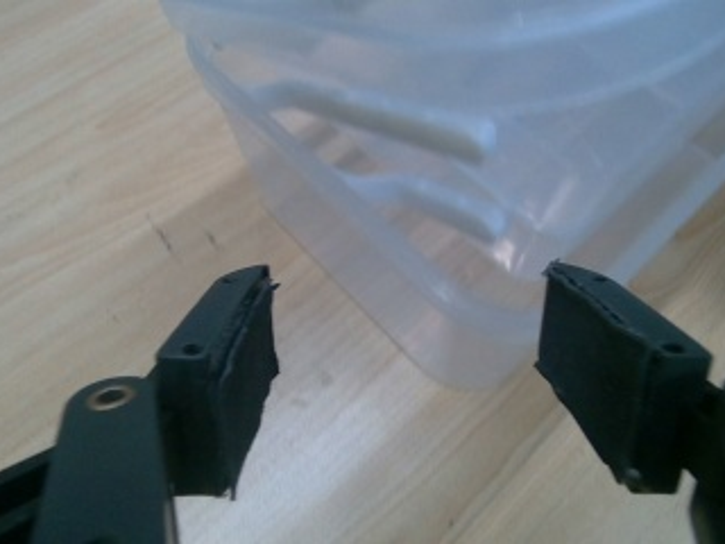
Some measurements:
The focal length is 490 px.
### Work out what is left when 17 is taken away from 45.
Taking 17 away from 45 leaves 28.

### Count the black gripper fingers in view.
There are two black gripper fingers.

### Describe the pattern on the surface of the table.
Light wood grain

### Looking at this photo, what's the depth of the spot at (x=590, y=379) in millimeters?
About 82 mm.

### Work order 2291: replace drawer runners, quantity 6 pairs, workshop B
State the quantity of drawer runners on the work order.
6 pairs

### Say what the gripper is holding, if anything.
The gripper isn't holding anything.

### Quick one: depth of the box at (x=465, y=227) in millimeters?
About 259 mm.

